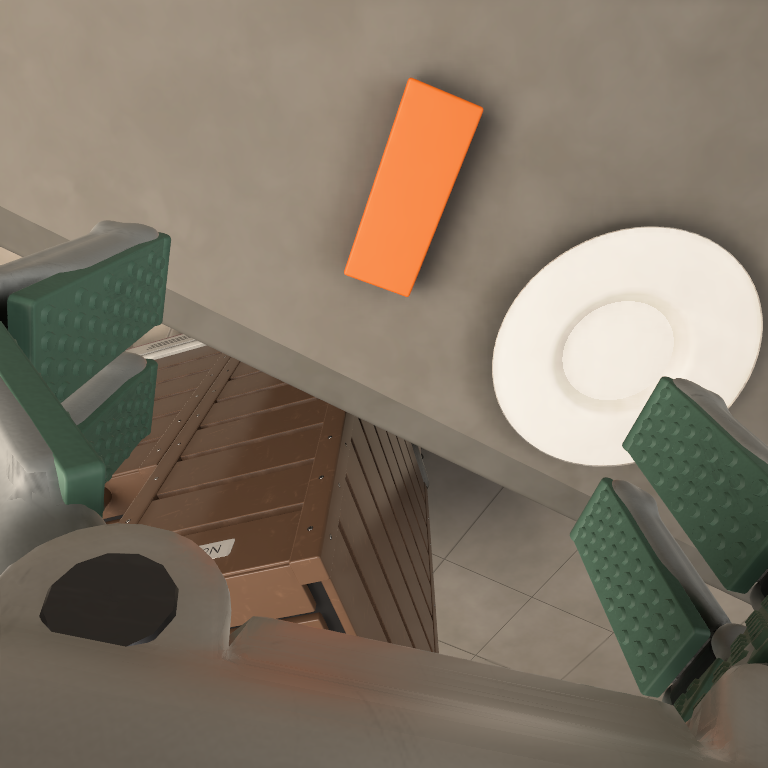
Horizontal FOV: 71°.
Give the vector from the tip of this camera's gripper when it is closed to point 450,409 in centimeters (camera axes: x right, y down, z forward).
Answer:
(5.4, 1.7, 32.9)

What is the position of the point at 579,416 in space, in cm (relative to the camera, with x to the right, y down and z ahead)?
(16.0, 2.7, 44.0)

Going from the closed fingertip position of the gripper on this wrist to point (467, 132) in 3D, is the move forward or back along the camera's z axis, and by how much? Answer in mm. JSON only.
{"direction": "forward", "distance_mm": 208}

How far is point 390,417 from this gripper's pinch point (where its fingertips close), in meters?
0.335

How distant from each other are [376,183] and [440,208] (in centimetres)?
4.5

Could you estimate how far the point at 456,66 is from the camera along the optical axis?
0.343 meters

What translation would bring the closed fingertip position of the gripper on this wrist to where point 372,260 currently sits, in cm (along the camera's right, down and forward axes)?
(-1.1, -9.1, 24.6)

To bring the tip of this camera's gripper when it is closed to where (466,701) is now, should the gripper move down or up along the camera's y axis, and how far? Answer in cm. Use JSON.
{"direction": "down", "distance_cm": 1.9}

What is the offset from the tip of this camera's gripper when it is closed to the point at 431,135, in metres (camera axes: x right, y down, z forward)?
(0.027, -0.161, 0.209)

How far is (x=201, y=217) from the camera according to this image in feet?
1.281

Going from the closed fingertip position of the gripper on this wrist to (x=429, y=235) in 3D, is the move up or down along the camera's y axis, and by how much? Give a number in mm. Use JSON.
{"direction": "up", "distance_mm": 106}

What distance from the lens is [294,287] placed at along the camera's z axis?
0.413 metres

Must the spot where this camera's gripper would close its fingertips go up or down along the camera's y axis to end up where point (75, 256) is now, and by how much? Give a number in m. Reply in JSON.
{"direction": "up", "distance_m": 0.025}

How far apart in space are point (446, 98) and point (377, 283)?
12.4cm

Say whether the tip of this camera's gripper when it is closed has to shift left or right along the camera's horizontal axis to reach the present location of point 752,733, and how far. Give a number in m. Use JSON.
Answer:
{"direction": "right", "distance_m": 0.026}

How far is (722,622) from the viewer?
0.102m

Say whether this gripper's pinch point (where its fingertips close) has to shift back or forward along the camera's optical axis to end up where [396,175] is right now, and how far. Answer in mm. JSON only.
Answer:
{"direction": "forward", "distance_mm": 220}

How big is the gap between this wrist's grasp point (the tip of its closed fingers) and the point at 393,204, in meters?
0.260

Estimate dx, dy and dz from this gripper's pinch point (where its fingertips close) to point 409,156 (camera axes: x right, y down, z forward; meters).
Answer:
(0.013, -0.150, 0.215)

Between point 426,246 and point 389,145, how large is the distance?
6.9 cm
